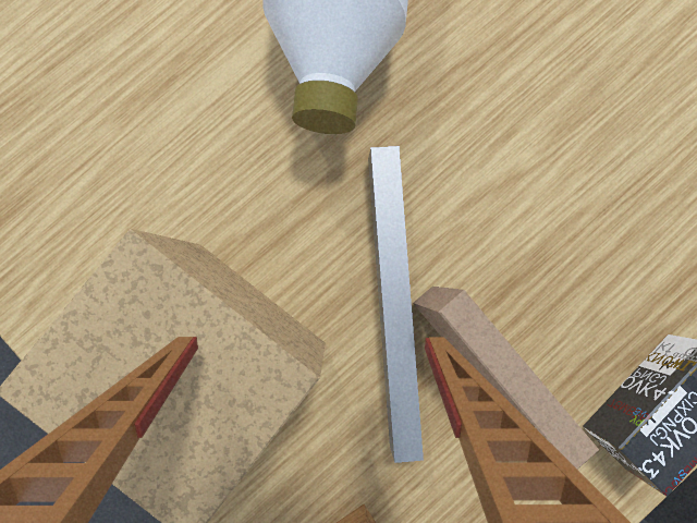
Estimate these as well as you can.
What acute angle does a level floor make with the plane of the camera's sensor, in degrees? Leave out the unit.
3

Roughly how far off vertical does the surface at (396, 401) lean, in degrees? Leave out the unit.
89

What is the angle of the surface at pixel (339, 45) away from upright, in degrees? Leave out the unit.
55

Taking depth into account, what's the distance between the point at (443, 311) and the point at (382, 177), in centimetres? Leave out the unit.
7.8

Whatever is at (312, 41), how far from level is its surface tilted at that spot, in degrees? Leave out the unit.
39

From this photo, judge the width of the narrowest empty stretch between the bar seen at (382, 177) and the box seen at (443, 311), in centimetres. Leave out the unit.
0.4

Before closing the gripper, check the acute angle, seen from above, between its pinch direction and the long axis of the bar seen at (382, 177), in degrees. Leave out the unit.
86

